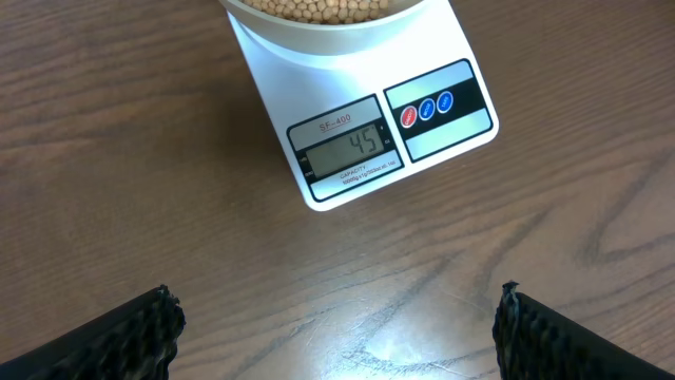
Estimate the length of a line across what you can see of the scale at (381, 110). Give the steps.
Physical size: about 14.9 cm
Edge pixels: (270, 116), (464, 36)
Apparent size = sqrt((464 - 270)^2 + (116 - 36)^2) = 210 px
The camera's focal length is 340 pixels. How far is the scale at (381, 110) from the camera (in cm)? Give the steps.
Depth = focal length * physical size / apparent size = 340 * 14.9 / 210 = 24.1 cm
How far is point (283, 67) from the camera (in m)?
0.234
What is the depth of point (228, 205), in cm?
24.4
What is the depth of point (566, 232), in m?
0.256
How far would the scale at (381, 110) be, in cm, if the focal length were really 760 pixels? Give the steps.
Depth = focal length * physical size / apparent size = 760 * 14.9 / 210 = 53.9 cm
